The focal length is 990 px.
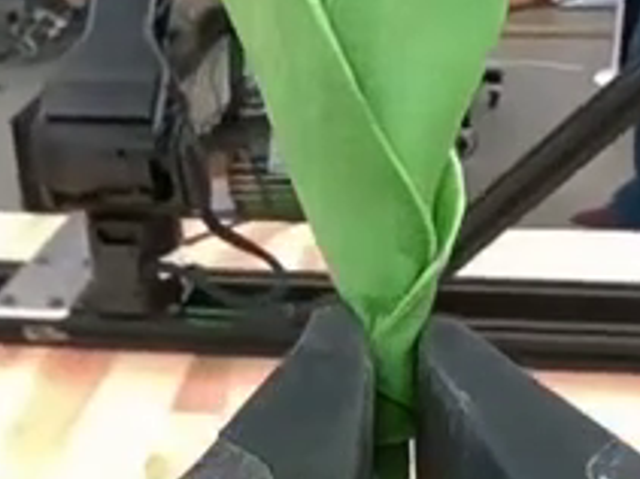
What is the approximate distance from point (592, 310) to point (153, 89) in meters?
0.287

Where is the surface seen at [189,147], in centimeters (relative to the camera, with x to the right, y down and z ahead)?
(-7.4, -5.3, 55.5)

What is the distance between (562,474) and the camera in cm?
7.1

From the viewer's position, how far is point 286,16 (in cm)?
10.5

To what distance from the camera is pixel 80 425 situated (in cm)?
51.3

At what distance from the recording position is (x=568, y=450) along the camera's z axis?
74mm

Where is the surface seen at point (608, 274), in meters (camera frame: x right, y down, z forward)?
(0.183, 0.022, 0.629)

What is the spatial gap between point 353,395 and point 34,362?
20.26 inches

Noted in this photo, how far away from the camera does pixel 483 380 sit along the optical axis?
88 mm

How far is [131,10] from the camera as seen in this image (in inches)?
21.08

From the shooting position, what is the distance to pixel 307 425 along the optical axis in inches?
3.09

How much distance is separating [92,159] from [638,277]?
34.5 centimetres

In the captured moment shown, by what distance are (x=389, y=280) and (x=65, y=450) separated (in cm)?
42.4

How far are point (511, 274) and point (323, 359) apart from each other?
0.546m

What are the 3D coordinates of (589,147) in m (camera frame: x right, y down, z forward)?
(0.138, -0.048, 0.504)

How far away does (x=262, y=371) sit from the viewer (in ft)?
1.834

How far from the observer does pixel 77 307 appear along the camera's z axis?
1.916 feet
